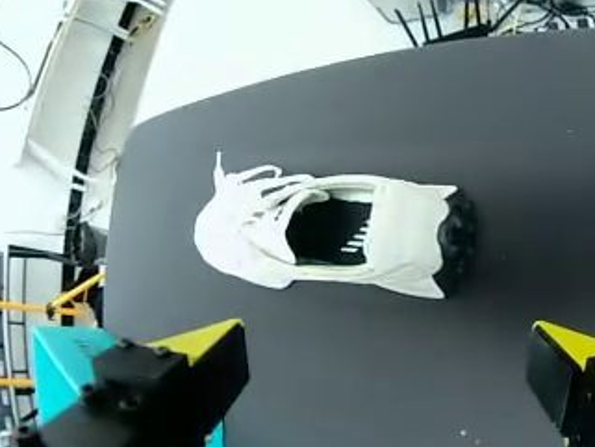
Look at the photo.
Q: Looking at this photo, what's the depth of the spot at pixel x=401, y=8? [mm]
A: 957mm.
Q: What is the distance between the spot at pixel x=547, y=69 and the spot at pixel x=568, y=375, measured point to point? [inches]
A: 11.3in.
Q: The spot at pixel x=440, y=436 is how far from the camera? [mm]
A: 280mm.
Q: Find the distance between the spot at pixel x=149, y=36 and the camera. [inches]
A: 105.3in.
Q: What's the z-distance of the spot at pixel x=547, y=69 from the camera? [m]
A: 0.258m.
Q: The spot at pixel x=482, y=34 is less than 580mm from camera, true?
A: No.
